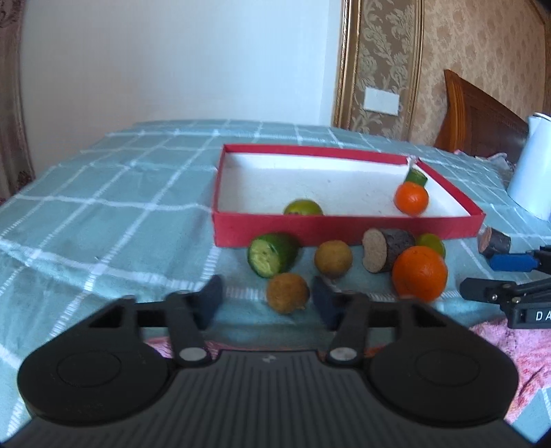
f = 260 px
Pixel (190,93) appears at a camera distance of 785 mm.
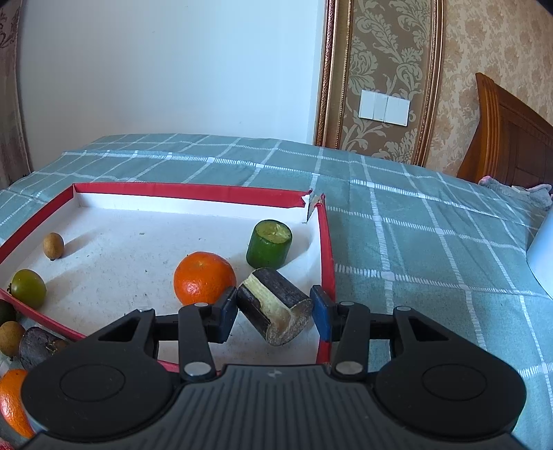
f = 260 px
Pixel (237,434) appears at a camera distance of 36 mm.
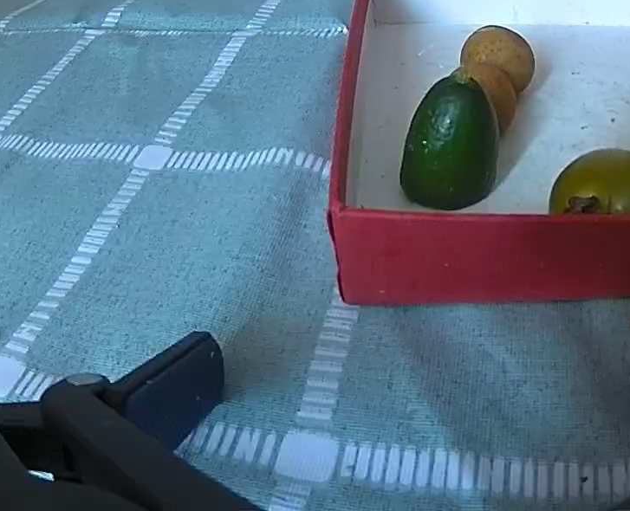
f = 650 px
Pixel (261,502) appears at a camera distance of 134 mm.
